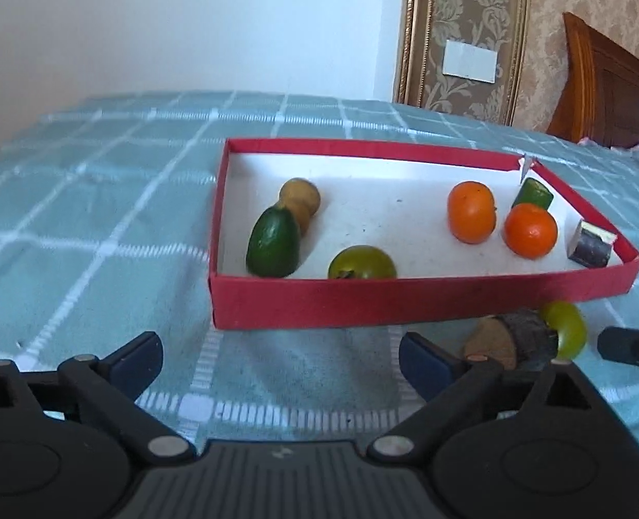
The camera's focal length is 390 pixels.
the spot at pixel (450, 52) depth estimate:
801 millimeters
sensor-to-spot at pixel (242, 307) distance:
172 millimeters
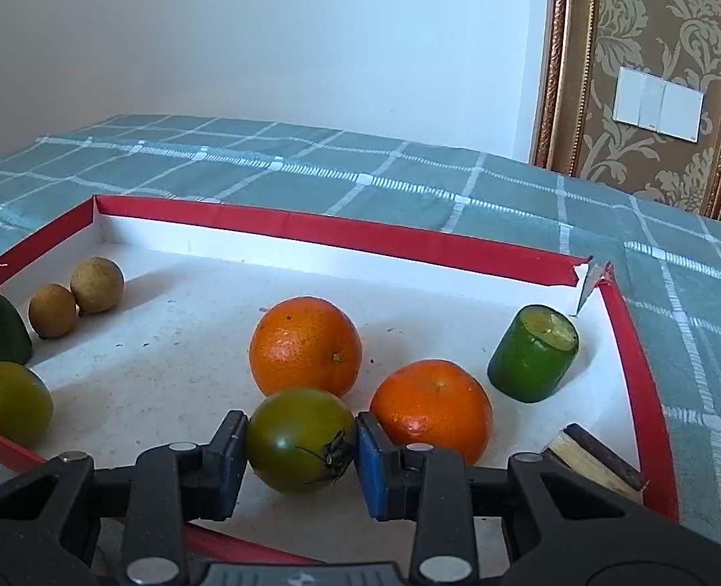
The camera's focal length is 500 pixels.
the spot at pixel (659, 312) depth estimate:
292 millimeters
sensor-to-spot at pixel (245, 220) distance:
286 millimeters
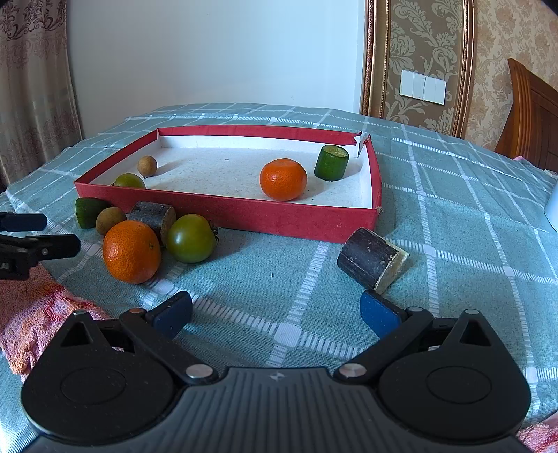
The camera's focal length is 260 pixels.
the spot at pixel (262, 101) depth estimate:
849 millimeters
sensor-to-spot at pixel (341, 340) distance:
134 millimeters
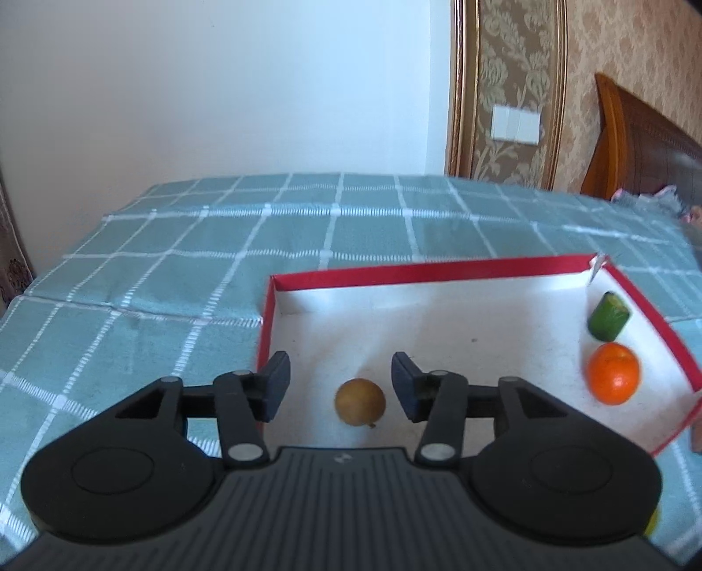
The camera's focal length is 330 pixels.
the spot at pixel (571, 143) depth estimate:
840 millimeters
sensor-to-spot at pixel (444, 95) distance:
656 millimeters
